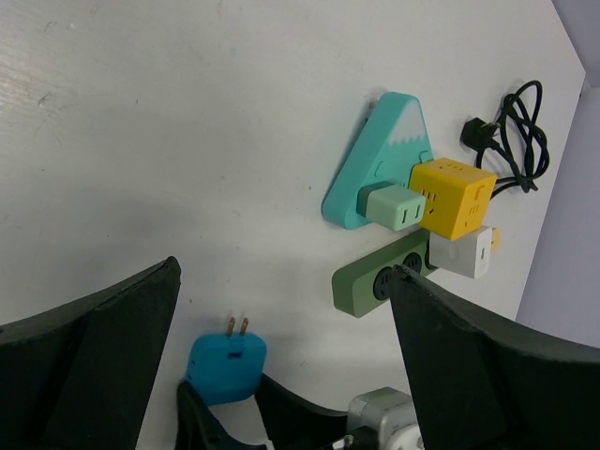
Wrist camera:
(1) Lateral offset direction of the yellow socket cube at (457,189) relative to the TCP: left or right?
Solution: right
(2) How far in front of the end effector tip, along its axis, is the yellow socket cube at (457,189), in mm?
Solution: about 156 mm
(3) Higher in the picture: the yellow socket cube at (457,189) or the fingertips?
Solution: the yellow socket cube at (457,189)
